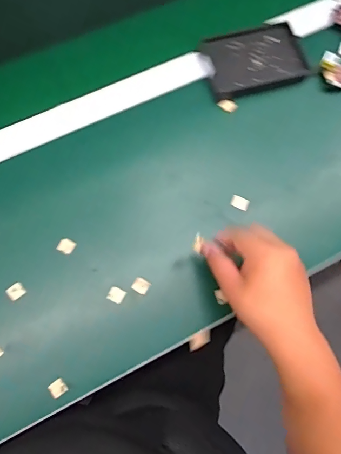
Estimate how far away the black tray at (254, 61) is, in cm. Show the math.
Edges: (210, 80), (304, 53)
Real span ≈ 13.6 cm
Span in pixels = √((304 − 210)² + (80 − 53)²) = 98 px
Focal length ≈ 390 px
Depth = focal length × real span / span in pixels = 390 × 13.6 / 98 = 54.1 cm
